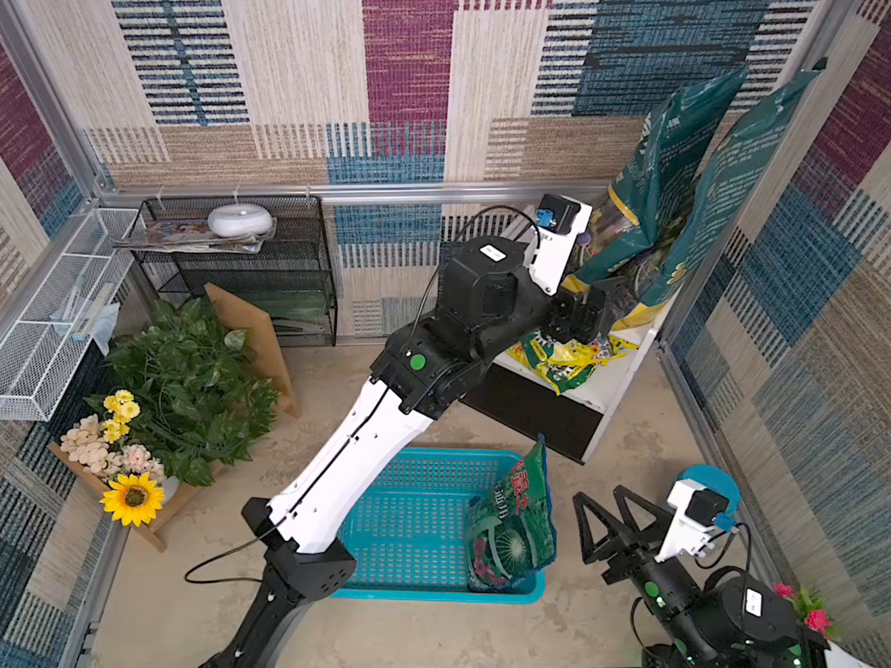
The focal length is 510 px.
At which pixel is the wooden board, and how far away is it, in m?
(256, 324), 0.876 m
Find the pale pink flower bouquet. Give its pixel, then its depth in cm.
(86, 443), 76.0 cm
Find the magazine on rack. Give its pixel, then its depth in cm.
(191, 234), 91.2 cm
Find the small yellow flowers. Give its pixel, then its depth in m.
(122, 406), 0.712 m
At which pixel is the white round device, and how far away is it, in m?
(237, 219), 0.882 m
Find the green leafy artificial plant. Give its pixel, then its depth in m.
(197, 395), 0.788 m
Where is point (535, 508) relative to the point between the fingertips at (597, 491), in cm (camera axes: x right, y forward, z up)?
-5.9, 7.7, -3.8
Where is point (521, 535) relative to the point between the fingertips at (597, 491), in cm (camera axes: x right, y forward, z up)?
-7.2, 10.1, -8.3
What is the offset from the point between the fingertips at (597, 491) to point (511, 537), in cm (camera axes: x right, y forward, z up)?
-8.4, 11.7, -9.1
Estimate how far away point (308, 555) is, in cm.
49.8
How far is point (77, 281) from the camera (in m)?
0.834
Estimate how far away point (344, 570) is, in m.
0.555
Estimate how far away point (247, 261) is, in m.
1.094
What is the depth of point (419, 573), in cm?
88.4
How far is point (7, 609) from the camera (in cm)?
73.7
